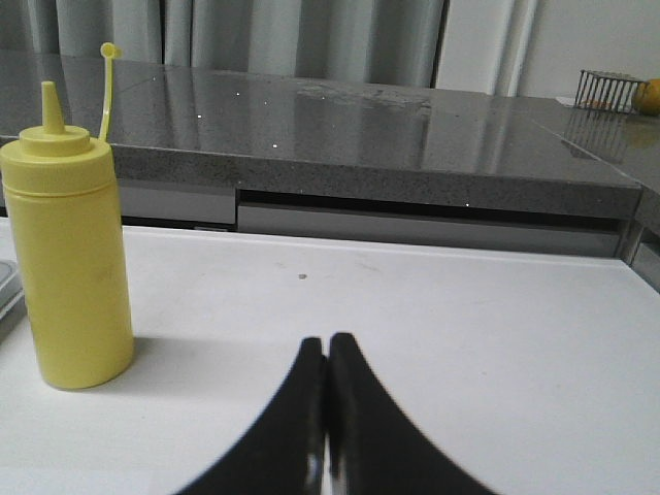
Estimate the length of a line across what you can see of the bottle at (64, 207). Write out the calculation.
True size: about 18.7 cm
Edges: (59, 102), (73, 388)
Size in pixels = sqrt((73 - 59)^2 + (388 - 102)^2) = 286 px
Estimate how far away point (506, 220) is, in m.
0.614
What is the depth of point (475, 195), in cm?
57.4
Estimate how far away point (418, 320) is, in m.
0.465
